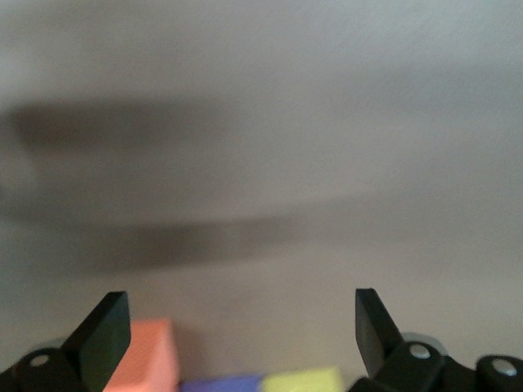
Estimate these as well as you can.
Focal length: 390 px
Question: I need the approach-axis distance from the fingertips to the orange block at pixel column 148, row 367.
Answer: Estimated 2.8 in.

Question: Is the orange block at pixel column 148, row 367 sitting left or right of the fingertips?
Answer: I'd say left.

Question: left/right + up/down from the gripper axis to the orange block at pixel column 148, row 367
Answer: You'd move 2.6 in left and 3.3 in down.

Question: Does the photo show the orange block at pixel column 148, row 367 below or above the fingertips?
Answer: In the photo, the orange block at pixel column 148, row 367 is below the fingertips.

